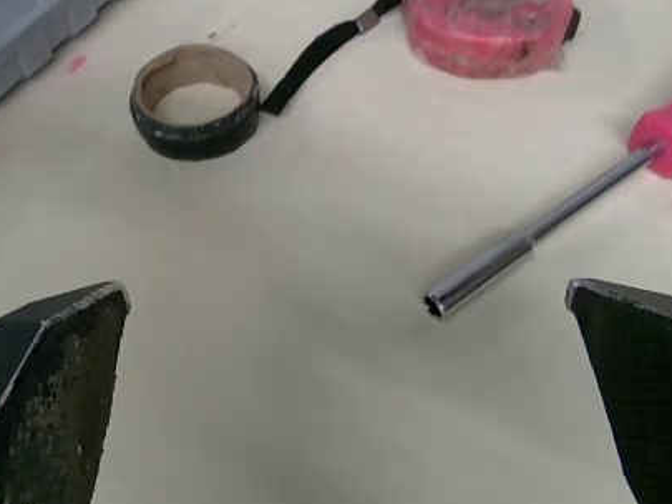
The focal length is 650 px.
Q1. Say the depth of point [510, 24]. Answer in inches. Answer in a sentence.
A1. Point [510, 24] has a depth from the camera of 9.1 inches.

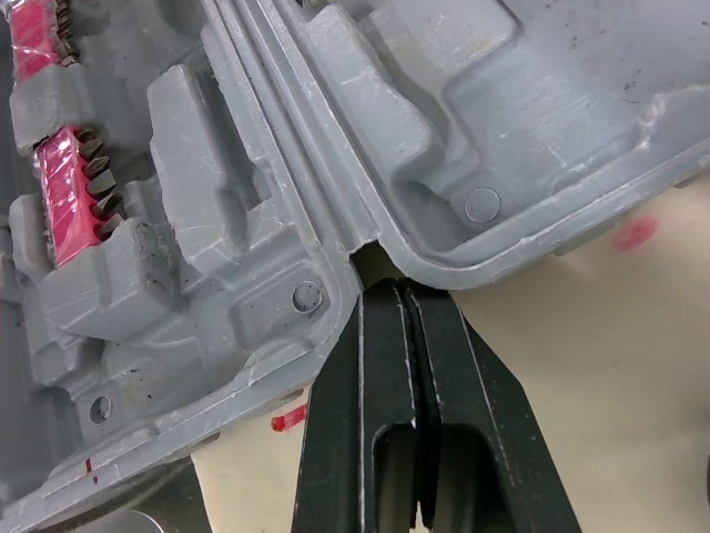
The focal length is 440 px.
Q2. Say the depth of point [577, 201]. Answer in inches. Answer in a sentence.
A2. Point [577, 201] has a depth from the camera of 3.0 inches.

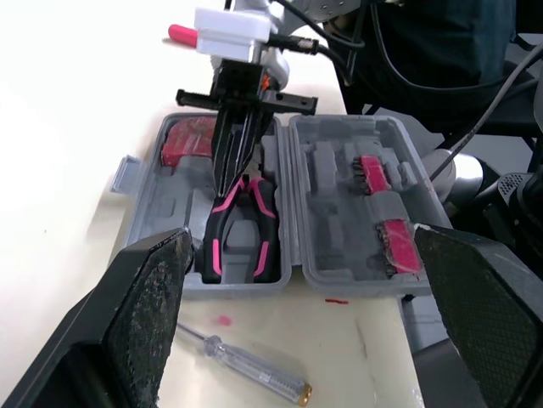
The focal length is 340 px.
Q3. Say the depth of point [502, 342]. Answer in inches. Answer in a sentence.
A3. Point [502, 342] has a depth from the camera of 2.5 inches.

